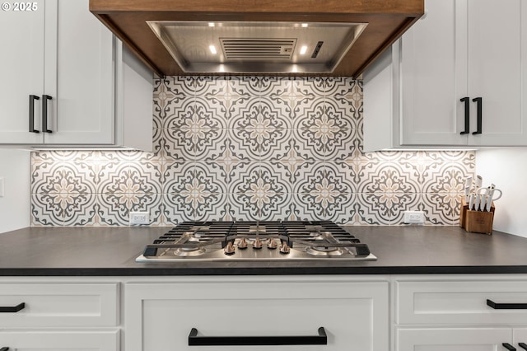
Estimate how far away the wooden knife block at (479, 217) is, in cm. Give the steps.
Edges: (459, 213), (493, 217)
Physical size ≈ 17.2 cm
Size in the image = √((493 - 459)² + (217 - 213)²) = 34 px
Focal length ≈ 310 px
Depth = focal length · physical size / size in the image = 310 · 17.2 / 34 = 156.8 cm
